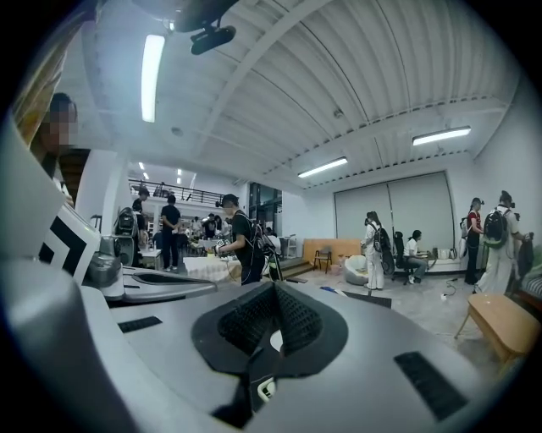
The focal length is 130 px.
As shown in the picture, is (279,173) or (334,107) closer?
(334,107)

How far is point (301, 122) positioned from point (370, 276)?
3432 millimetres

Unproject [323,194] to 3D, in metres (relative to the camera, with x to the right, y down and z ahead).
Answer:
(1.903, -0.863, 4.740)

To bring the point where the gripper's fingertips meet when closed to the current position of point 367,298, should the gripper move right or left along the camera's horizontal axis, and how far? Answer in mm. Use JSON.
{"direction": "right", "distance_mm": 645}

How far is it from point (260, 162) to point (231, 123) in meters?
1.480

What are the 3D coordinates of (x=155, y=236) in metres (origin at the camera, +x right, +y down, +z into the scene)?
(-3.342, 0.543, 2.838)

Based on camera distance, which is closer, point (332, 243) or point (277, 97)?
point (277, 97)

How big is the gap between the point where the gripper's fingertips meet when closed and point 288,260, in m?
4.834

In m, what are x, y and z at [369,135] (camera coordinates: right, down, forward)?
(1.738, -1.483, 1.771)

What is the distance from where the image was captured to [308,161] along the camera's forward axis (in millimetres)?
3076

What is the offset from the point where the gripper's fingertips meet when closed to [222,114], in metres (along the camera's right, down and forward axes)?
(-0.856, -1.775, 1.616)

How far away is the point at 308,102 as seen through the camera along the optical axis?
1.527 meters

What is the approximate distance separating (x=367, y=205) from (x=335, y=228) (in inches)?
52.45

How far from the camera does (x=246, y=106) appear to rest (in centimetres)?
160.8

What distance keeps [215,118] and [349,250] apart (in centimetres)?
475.9

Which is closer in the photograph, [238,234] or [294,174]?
[238,234]

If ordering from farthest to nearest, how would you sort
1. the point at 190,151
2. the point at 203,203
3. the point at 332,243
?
the point at 203,203
the point at 332,243
the point at 190,151

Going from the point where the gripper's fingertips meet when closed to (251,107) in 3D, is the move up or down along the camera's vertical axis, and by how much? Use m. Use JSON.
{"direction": "up", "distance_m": 1.781}

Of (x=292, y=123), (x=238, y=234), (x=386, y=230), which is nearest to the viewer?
(x=238, y=234)

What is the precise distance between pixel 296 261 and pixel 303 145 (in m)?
3.733

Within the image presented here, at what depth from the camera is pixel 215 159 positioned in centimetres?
291.0

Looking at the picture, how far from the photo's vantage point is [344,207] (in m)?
4.209

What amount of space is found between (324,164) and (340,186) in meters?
1.982

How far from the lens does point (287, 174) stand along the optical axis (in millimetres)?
3996

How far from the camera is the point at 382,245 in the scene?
2077mm

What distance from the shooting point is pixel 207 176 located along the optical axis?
5703 millimetres

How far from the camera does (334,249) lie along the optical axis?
4105mm
